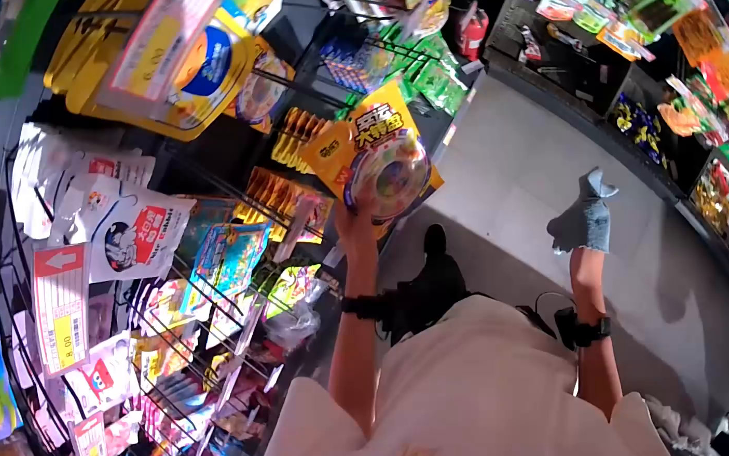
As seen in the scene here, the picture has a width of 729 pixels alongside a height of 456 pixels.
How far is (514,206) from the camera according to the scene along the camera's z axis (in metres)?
1.396

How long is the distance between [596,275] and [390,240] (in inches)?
38.75

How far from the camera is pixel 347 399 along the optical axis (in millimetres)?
409

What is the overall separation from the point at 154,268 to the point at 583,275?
0.559m

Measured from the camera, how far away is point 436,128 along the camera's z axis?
123.5cm

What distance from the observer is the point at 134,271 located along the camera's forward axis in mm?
288

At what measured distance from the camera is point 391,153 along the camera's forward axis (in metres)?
0.507

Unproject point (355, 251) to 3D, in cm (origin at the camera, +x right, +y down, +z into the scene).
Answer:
(-1.4, 3.8, 51.0)

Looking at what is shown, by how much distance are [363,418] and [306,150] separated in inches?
15.62

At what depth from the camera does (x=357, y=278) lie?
496 millimetres

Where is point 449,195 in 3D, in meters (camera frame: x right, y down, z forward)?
(0.376, -0.147, 1.382)

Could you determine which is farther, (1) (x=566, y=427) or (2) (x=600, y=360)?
(2) (x=600, y=360)

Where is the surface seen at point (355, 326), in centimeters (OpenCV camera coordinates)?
(-1.5, 15.1, 47.2)

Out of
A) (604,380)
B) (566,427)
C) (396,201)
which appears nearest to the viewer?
(566,427)

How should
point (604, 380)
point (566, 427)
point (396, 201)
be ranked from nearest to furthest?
point (566, 427) → point (604, 380) → point (396, 201)

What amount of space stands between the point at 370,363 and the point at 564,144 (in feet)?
4.416

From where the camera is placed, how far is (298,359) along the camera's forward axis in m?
1.402

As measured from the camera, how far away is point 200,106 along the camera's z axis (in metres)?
0.349

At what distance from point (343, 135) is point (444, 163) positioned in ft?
3.172

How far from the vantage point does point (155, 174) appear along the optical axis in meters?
0.532

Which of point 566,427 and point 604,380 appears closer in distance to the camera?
point 566,427

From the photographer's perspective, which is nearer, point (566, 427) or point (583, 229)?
point (566, 427)

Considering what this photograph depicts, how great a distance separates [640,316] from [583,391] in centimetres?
161.5
